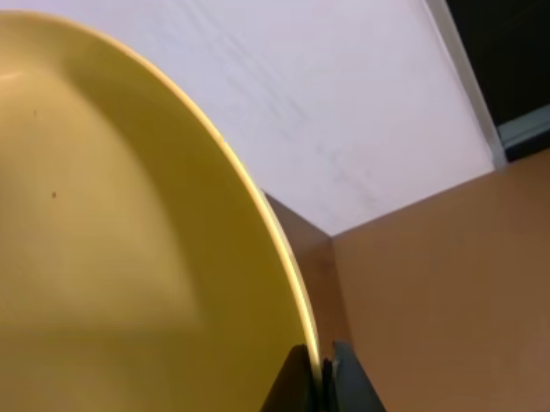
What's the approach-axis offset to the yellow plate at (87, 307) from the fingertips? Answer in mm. 38
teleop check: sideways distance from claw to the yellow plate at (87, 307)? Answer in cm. left by 6.6
